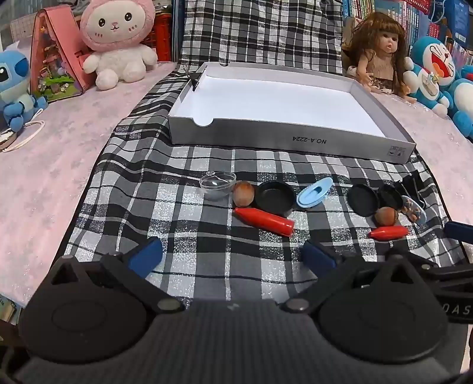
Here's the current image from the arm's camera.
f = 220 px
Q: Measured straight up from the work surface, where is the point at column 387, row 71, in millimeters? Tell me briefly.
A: It's 59 mm up.
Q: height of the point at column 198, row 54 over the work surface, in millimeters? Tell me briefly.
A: Its height is 31 mm.
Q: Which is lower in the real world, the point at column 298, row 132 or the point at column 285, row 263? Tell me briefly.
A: It's the point at column 285, row 263.
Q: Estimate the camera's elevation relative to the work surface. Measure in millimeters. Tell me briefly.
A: It's 140 mm up.
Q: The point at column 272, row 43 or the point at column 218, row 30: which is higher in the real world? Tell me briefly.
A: It's the point at column 218, row 30.
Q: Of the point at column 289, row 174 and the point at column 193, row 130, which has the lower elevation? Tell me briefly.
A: It's the point at column 289, row 174.
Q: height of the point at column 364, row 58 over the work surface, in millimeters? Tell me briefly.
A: It's 72 mm up.
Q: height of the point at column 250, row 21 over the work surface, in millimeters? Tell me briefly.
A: Its height is 110 mm.
